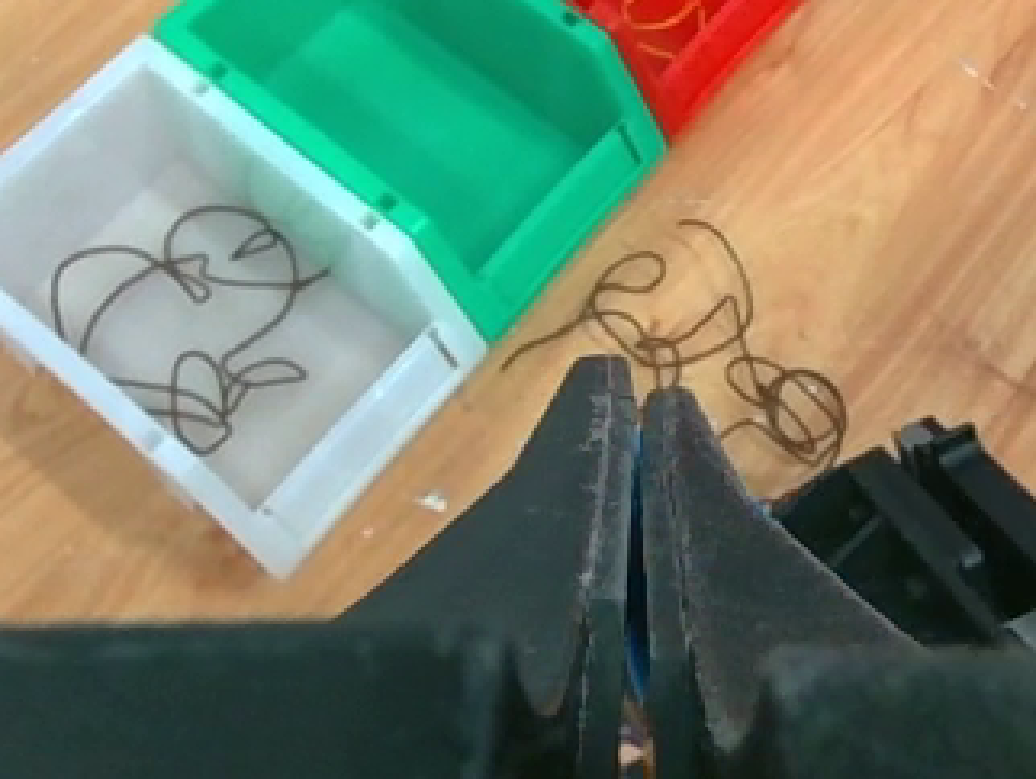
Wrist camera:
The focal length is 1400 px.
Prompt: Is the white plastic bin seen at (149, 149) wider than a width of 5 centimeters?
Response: yes

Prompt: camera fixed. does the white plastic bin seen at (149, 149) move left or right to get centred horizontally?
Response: right

